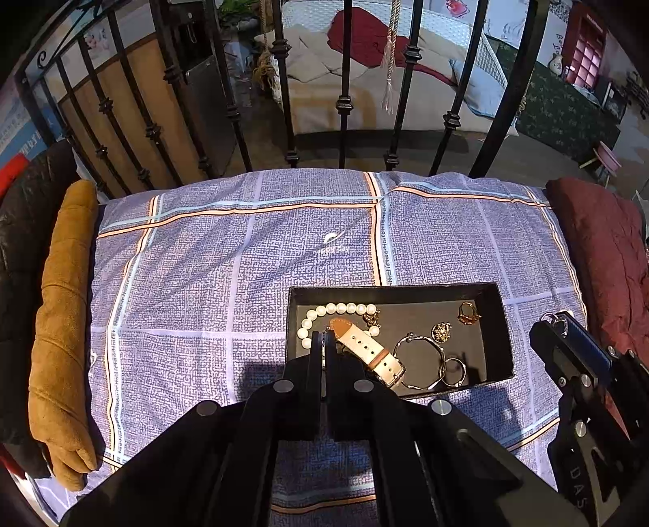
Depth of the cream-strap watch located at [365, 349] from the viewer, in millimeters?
165 mm
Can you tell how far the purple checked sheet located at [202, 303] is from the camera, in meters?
0.233 m
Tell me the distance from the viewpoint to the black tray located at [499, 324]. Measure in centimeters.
19.5 cm
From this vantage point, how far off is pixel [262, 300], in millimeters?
239 mm
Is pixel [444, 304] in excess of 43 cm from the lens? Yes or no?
no
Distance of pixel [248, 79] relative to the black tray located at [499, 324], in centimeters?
179.9 cm
